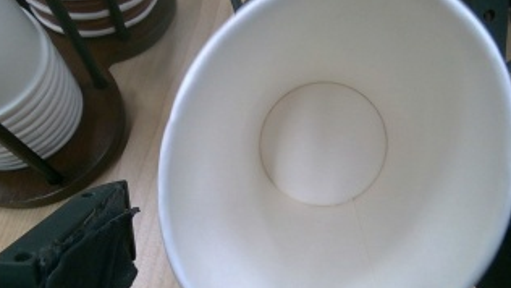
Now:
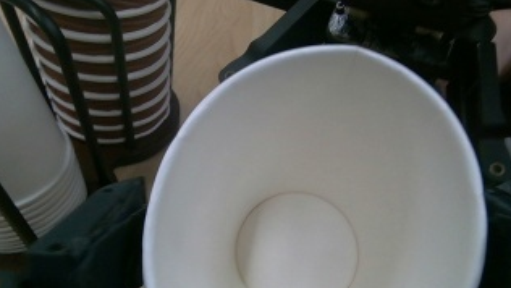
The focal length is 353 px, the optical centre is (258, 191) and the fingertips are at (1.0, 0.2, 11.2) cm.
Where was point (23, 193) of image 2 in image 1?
[1, 102]
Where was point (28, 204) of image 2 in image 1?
[10, 113]
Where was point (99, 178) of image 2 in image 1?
[93, 79]
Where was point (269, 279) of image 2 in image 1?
[296, 174]
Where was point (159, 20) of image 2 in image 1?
out of view
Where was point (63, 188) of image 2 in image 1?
[50, 90]
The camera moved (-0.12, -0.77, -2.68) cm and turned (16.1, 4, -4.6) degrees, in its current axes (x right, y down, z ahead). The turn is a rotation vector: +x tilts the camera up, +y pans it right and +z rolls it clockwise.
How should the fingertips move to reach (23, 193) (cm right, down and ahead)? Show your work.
In image 1: (1, 102)
Lens distortion: small
Corrected for the turn = (1, 102) rotated by (-16.1, -4, 4.6) degrees = (-23, 180)
Parallax in x = -23 − 23 = -46 px
Pixels from centre = -23 − 258 = -281 px
Depth = (focal length × move right − pixels from centre × move ahead) ÷ parallax = (353 × (-0.12) − (-281) × (-2.68)) ÷ (-46) = (-42.36 − 753.08) ÷ (-46) = -795.44 ÷ (-46) = 17.3 cm
Right of the camera ≈ -11.7 cm
Down from the camera ≈ 0.1 cm
Offset = (right, down, depth) − fingertips = (-11.7, 0.1, 17.3) − (1.0, 0.2, 11.2) = (-12.7, -0.1, 6.1) cm
Would the fingertips close on that exact spot? no
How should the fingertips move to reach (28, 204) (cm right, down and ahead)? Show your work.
In image 1: (10, 113)
Lens distortion: small
Corrected for the turn = (10, 113) rotated by (-16.1, -4, 4.6) degrees = (-17, 191)
Parallax in x = -17 − 28 = -45 px
Pixels from centre = -17 − 258 = -275 px
Depth = (focal length × move right − pixels from centre × move ahead) ÷ parallax = (353 × (-0.12) − (-275) × (-2.68)) ÷ (-45) = (-42.36 − 737) ÷ (-45) = -779.36 ÷ (-45) = 17.3 cm
Right of the camera = (x − centre x) × depth ÷ focal length = (28 − 258) × 17.3 ÷ 353 = -11.3 cm
Down from the camera = (y − centre y) × depth ÷ focal length = (204 − 191) × 17.3 ÷ 353 = 0.6 cm
Offset = (right, down, depth) − fingertips = (-11.3, 0.6, 17.3) − (1.0, 0.2, 11.2) = (-12.3, 0.4, 6.1) cm
Would the fingertips close on that exact spot? no
